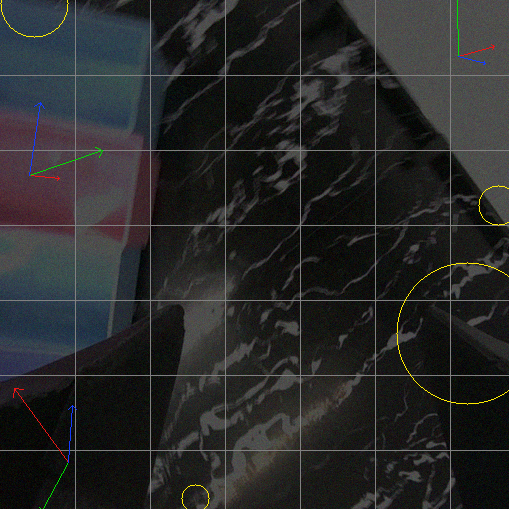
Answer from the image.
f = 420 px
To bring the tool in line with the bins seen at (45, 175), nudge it left.
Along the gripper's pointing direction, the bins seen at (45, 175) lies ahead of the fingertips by 18 centimeters.
